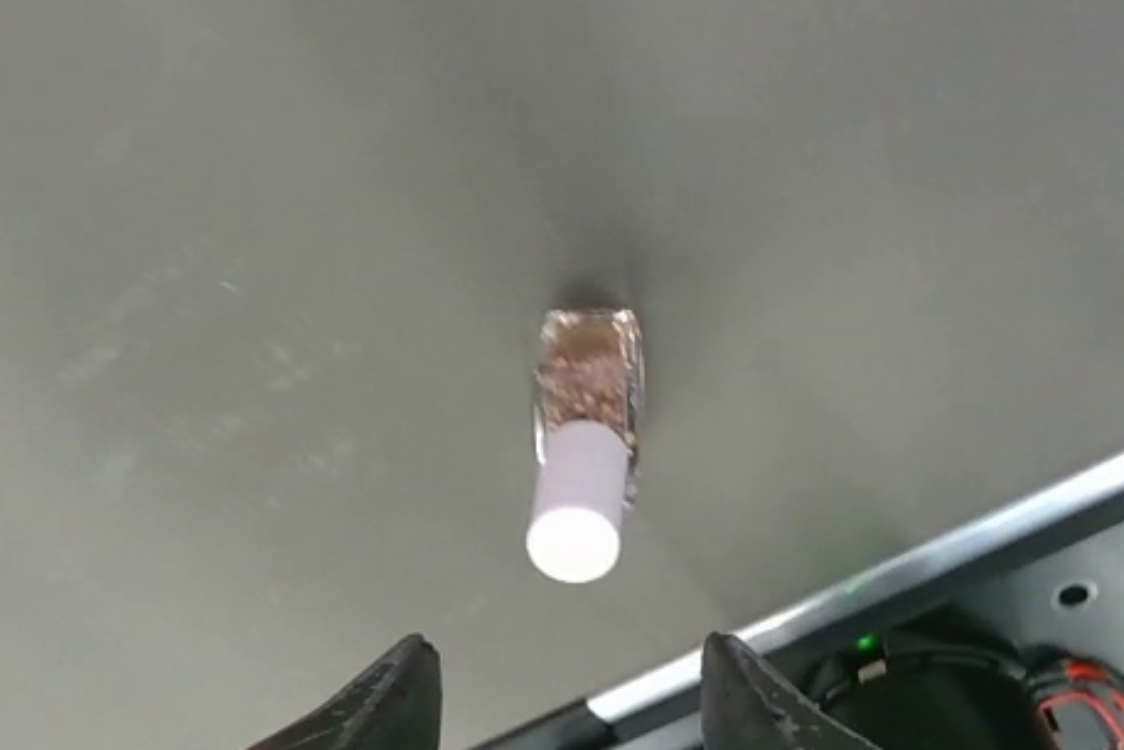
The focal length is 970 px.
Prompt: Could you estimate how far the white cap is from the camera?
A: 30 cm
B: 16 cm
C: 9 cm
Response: B

